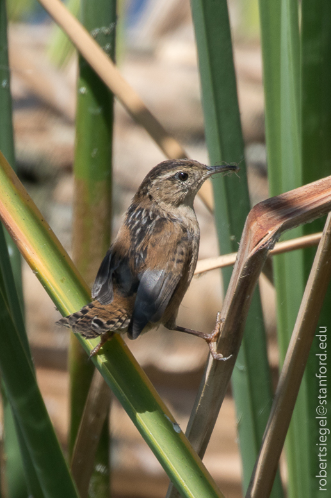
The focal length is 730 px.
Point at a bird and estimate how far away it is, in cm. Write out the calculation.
Location: (149, 259)
Edge pixels: (91, 355), (193, 161)
Span in the image = √((193 − 91)² + (355 − 161)²) = 219 px
Actual span ≈ 8.6 cm
Depth = focal length × actual span ÷ span in the image = 730 × 8.6 ÷ 219 = 28.7 cm
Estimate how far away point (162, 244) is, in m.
0.29
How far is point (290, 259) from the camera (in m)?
0.26
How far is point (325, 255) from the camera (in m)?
0.22
